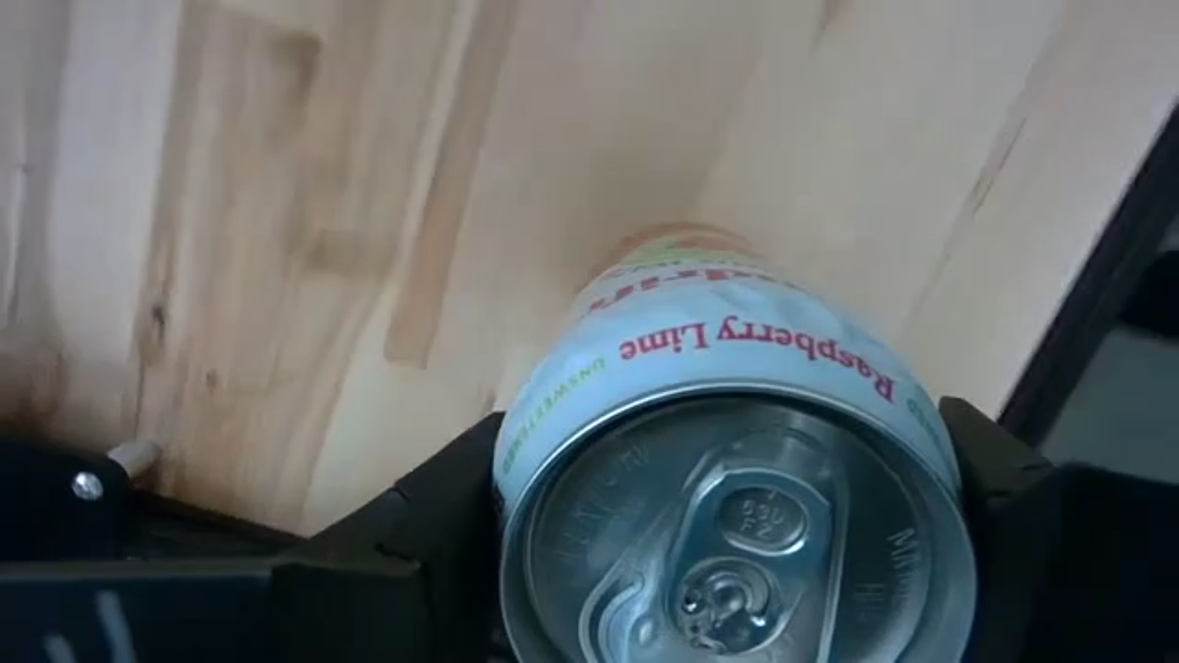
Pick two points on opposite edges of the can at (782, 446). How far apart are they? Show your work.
Actual size ≈ 6.0 cm
Endpoints: (494, 446), (953, 446)
Size in pixels = 953 - 494 = 459 px
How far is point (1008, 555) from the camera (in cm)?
6.4
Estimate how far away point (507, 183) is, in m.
0.207
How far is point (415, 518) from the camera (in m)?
0.067
